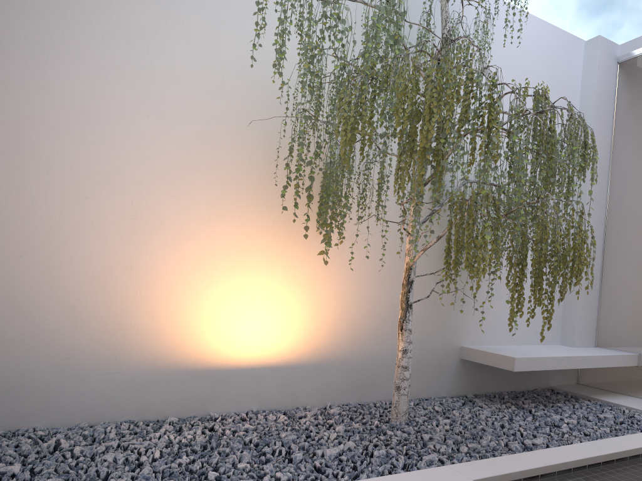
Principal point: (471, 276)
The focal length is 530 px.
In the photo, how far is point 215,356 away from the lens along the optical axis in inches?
129

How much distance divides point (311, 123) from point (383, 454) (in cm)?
225

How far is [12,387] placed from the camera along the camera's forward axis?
2.72 m

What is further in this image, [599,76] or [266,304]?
[599,76]

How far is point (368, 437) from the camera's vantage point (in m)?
2.98

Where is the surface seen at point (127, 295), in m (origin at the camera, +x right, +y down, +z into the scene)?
(-1.94, 0.11, 3.00)

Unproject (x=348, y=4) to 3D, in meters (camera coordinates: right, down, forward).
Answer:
(-0.89, -1.92, 3.72)

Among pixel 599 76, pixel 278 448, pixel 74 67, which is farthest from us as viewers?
pixel 599 76

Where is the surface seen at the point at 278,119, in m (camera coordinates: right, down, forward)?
(-1.27, -1.03, 3.46)

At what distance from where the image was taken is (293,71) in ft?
11.5

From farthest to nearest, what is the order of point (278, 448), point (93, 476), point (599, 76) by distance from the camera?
1. point (599, 76)
2. point (278, 448)
3. point (93, 476)

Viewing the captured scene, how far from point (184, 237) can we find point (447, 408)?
6.95 ft

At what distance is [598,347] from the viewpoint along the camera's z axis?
16.6ft

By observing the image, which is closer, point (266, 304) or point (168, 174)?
point (168, 174)

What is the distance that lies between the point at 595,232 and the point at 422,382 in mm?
2184

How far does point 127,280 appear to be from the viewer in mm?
2997

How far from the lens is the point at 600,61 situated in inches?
197

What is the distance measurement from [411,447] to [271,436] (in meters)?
0.77

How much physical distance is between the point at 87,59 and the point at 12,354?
1.60m

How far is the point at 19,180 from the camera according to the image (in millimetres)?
2712

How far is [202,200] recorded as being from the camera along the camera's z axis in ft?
10.5

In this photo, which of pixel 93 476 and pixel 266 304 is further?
pixel 266 304

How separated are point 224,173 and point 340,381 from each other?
1.60 m
